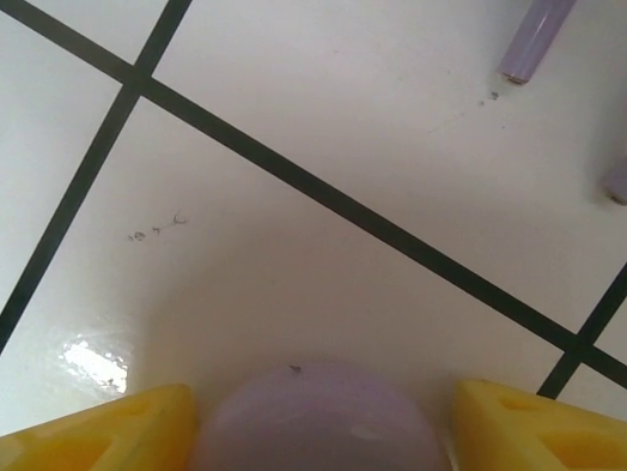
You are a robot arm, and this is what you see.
(1) Can you tell how far the point at (339,221) is from the camera?
Solution: 3.6 in
(2) Work out how far the point at (493,221) is from the camera's viewpoint.
Solution: 3.5 in
(3) how far apart the point at (117,100) and the point at (598,344)
Solution: 4.1 in
(4) Is distance camera to the point at (207,366) smaller than 1.6 in?
Solution: nope
(5) What's the as-the-crow-flies distance from the point at (207,366) to the point at (493,221)?
Solution: 2.5 in
(6) Give me the range from the camera to the point at (602,279).
Solution: 3.6 in
(7) the depth at the point at (0,136)?
Solution: 3.6 in
